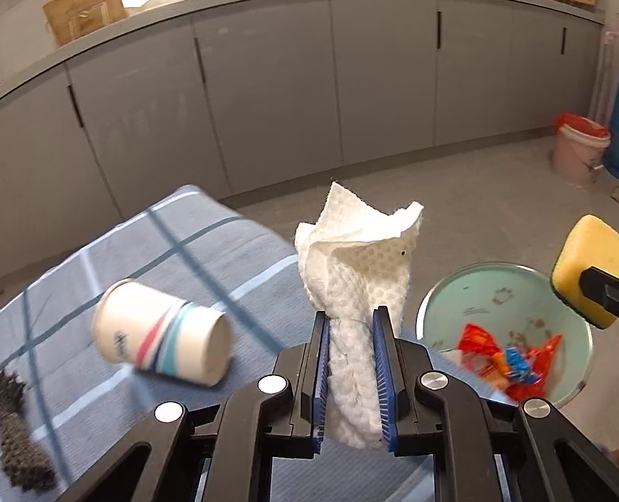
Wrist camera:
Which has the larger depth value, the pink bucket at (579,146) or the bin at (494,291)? pink bucket
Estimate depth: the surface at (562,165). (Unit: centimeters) 112.4
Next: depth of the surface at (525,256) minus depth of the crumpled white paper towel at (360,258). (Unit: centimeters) 77.1
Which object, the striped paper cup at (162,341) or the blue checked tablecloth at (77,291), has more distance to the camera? blue checked tablecloth
